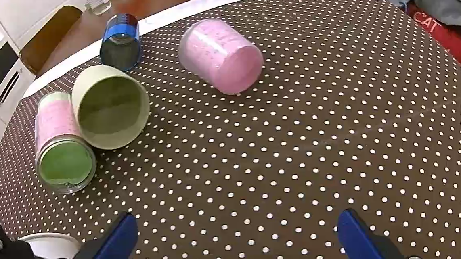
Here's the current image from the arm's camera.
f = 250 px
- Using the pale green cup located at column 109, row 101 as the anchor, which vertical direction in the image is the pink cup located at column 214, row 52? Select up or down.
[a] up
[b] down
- [a] up
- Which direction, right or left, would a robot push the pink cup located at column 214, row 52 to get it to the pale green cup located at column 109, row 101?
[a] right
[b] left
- [b] left
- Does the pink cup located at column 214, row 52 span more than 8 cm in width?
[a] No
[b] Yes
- [a] No
